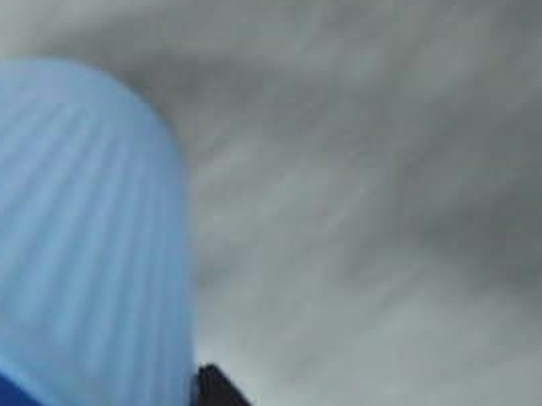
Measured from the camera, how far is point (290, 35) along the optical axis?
7.11 inches

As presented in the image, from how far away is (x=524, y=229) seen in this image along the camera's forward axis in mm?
169

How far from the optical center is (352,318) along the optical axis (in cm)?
18.2

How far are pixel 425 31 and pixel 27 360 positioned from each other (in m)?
0.12

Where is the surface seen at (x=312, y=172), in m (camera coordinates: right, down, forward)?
(0.008, -0.006, 0.182)

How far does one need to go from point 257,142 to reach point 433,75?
0.120ft

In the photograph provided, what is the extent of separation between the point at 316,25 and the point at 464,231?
0.05 meters

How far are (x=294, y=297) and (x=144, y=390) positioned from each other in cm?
9.8

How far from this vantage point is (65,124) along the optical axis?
139mm

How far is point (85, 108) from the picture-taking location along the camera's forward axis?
0.16 m

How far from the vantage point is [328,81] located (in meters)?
0.18

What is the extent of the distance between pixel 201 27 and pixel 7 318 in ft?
0.39

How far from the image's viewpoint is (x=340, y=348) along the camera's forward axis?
0.18m

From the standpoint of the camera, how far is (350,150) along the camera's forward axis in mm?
179

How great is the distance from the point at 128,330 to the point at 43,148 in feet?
0.12

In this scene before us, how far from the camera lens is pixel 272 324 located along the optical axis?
0.19m

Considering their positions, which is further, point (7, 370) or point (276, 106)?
point (276, 106)

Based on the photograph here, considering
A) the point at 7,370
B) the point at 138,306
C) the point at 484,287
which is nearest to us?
the point at 7,370

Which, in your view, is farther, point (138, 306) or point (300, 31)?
point (300, 31)

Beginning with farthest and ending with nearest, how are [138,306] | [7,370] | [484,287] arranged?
[484,287] → [138,306] → [7,370]

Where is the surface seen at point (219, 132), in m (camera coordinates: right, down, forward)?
(-0.011, -0.015, 0.188)

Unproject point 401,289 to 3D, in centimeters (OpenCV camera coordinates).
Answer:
(2.5, 1.7, 17.8)
